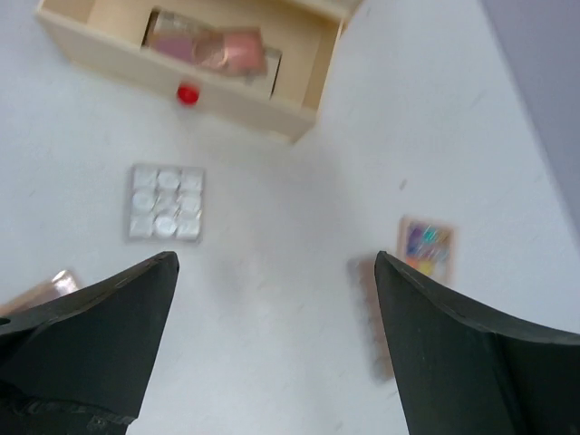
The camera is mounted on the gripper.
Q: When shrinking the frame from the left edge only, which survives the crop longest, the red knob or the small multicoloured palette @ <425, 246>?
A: the small multicoloured palette
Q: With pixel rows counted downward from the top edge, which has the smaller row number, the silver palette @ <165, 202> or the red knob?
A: the red knob
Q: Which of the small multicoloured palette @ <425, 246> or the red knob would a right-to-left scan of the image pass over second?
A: the red knob
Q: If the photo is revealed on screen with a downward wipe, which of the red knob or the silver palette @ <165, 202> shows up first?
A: the red knob
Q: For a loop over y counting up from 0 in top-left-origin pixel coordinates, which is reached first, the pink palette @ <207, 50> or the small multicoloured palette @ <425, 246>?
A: the pink palette
